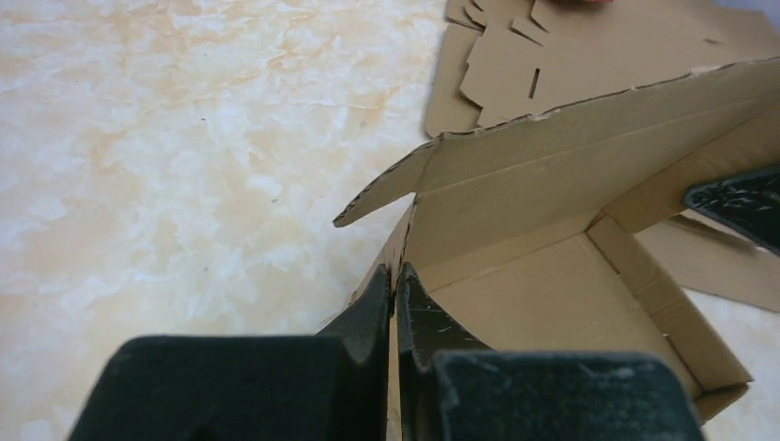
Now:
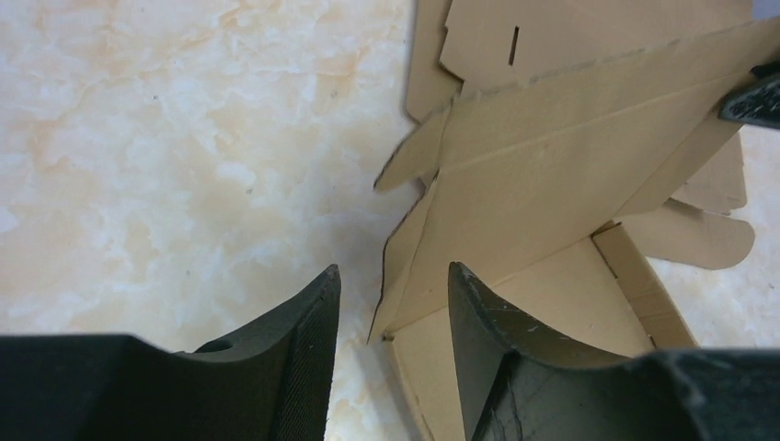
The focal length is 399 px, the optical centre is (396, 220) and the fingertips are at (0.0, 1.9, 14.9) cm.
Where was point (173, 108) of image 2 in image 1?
[217, 129]
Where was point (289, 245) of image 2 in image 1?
[306, 253]
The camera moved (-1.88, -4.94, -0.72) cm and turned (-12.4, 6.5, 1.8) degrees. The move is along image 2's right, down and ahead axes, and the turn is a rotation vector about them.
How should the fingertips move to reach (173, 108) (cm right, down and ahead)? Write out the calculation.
Same point in image 1: (217, 129)
Lens distortion: small
Corrected for the turn = (217, 129) rotated by (12.4, -6.5, -1.8) degrees = (137, 30)
Disparity in y = 30 - 108 = -78 px
Pixels from centre = 30 - 220 = -190 px
Depth = (focal length * move down - pixels from centre * move ahead) / disparity = (399 * (-4.94) - (-190) * (-0.72)) / (-78) = (-1971.06 - 136.8) / (-78) = -2107.86 / (-78) = 27.0 cm
Right of the camera ≈ -15.2 cm
Down from the camera ≈ -7.7 cm
From the fingertips = (right, down, depth) - fingertips = (-15.2, -7.7, 27.0) - (0.0, 1.9, 14.9) = (-15.2, -9.6, 12.1) cm
Between the fingers? no
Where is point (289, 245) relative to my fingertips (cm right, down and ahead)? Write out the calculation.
Same point in image 1: (306, 253)
Lens distortion: small
Corrected for the turn = (306, 253) rotated by (12.4, -6.5, -1.8) degrees = (256, 170)
Disparity in y = 170 - 245 = -75 px
Pixels from centre = 170 - 220 = -50 px
Depth = (focal length * move down - pixels from centre * move ahead) / disparity = (399 * (-4.94) - (-50) * (-0.72)) / (-75) = (-1971.06 - 36) / (-75) = -2007.06 / (-75) = 26.8 cm
Right of the camera = (x - centre x) * depth / focal length = (289 - 396) * 26.8 / 399 = -7.2 cm
Down from the camera = (y - centre y) * depth / focal length = (245 - 220) * 26.8 / 399 = 1.7 cm
From the fingertips = (right, down, depth) - fingertips = (-7.2, 1.7, 26.8) - (0.0, 1.9, 14.9) = (-7.2, -0.2, 11.9) cm
Between the fingers? no
